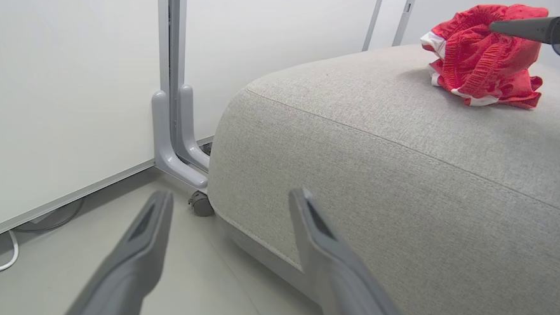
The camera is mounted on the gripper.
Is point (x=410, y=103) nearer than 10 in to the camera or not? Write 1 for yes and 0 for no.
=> 0
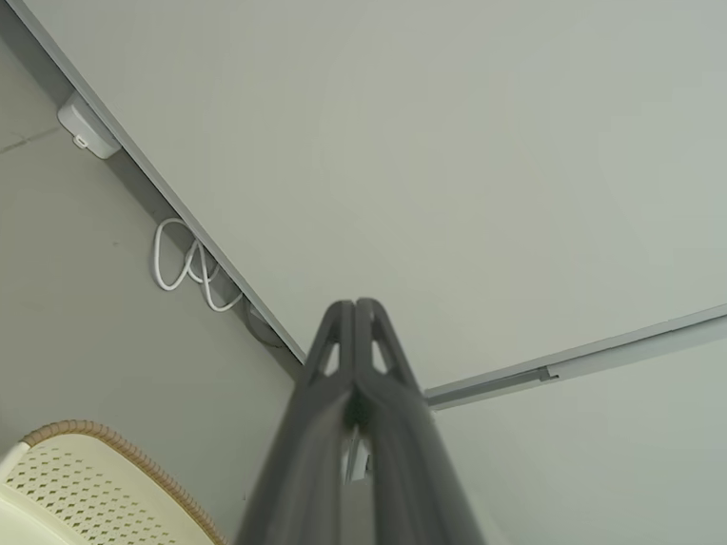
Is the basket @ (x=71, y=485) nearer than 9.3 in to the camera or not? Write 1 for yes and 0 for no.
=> 0
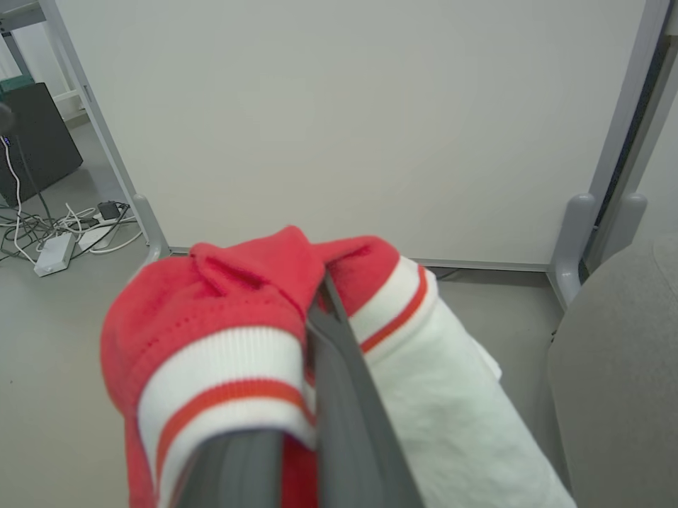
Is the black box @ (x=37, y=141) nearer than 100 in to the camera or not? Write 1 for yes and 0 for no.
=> 1
